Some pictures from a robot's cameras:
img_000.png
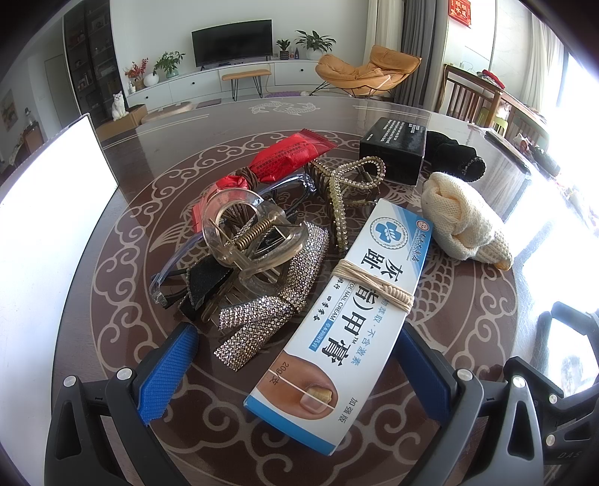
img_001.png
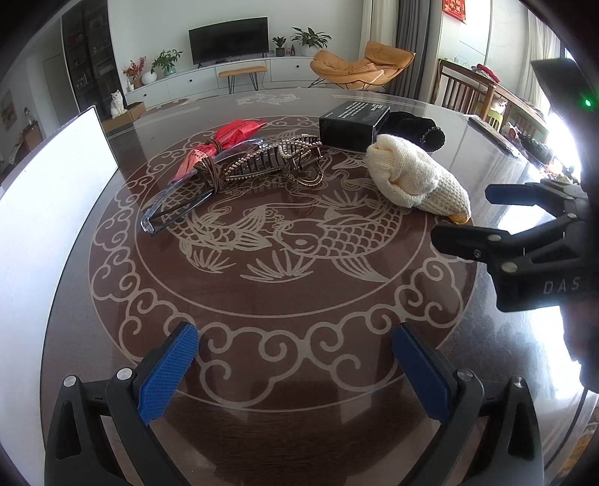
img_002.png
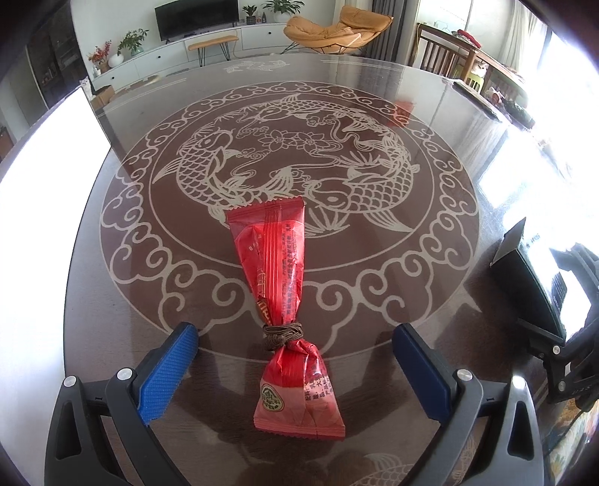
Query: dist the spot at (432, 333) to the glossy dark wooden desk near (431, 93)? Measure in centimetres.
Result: 43.6 cm
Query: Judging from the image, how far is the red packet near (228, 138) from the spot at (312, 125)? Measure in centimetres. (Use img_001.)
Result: 12.1 cm
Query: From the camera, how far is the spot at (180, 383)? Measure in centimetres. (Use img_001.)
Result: 9.5 cm
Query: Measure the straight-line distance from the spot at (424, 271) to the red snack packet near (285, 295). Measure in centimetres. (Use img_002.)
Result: 9.5 cm
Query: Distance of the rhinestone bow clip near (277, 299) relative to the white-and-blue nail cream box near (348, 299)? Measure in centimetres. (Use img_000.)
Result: 3.1 cm
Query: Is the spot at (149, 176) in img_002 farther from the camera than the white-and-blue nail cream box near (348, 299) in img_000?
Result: Yes
